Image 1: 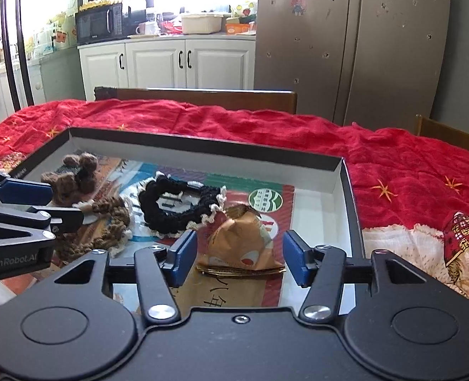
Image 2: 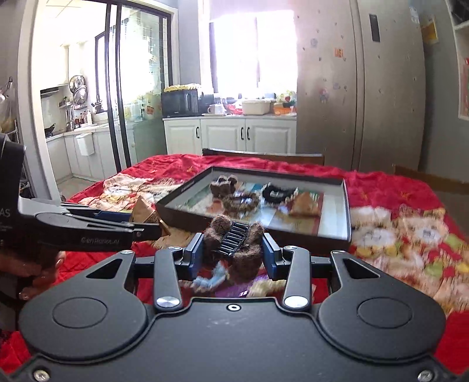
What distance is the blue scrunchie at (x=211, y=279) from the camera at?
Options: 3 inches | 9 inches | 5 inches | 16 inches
9 inches

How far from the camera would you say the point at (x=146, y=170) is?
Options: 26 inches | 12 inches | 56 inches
26 inches

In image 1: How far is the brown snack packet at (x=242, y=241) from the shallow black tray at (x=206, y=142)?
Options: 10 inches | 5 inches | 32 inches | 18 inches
5 inches

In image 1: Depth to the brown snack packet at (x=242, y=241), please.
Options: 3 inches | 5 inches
5 inches

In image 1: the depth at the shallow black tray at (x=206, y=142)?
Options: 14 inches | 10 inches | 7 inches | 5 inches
10 inches

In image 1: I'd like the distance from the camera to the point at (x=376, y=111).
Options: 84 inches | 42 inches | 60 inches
42 inches

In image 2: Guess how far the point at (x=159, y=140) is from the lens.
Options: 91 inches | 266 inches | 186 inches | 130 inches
91 inches

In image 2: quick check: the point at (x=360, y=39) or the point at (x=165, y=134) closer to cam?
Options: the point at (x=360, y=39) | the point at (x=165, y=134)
the point at (x=360, y=39)

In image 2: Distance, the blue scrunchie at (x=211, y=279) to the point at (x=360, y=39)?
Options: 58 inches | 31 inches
58 inches

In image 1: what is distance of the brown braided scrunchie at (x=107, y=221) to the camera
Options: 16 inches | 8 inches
8 inches

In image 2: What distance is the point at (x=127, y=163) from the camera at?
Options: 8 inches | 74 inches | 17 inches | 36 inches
74 inches

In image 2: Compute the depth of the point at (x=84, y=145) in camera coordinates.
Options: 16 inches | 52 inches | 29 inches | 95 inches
95 inches

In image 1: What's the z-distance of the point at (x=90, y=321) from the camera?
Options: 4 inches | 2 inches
2 inches

